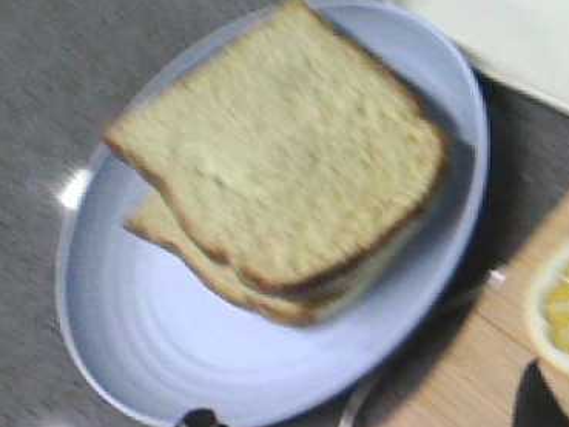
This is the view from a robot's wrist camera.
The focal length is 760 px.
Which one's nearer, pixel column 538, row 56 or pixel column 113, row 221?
pixel column 538, row 56
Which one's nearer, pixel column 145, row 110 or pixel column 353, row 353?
pixel column 353, row 353
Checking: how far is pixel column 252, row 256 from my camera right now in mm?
~324 millimetres
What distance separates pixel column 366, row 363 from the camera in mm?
~283 millimetres
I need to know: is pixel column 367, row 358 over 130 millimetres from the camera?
yes
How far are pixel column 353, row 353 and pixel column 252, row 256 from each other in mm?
~60 millimetres
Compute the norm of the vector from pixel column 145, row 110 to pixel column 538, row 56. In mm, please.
~182 millimetres
